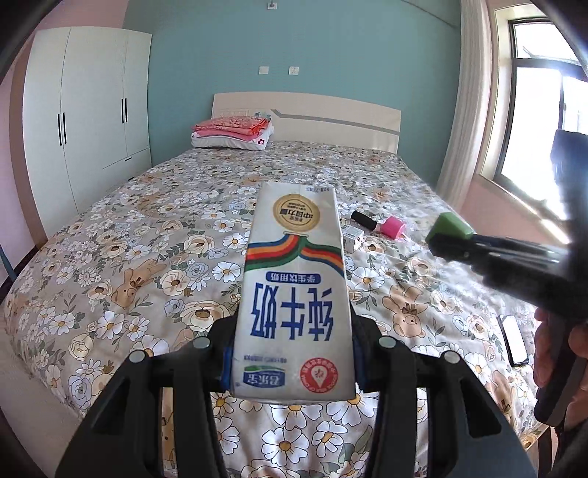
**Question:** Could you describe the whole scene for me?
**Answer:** A black gripper holds a white carton with Chinese writing and colourful stripes above a bed with a floral, bear-patterned cover. A few small items and a phone lie on the bed, with folded bedding near the headboard. Around it are a teal wall, a white wardrobe and a bright window with a pale curtain, and a hand holds another black device at the right.

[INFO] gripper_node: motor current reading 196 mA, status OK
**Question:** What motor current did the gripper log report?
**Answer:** The log reported a motor current of 196 mA.

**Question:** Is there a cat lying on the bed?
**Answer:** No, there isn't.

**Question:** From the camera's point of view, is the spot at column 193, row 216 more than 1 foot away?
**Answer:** Yes.

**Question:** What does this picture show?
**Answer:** It shows a black gripper holding a white carton over a flower-patterned bed in a bedroom.

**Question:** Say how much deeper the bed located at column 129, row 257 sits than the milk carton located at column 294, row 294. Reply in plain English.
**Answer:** My estimate is 1.3 feet.

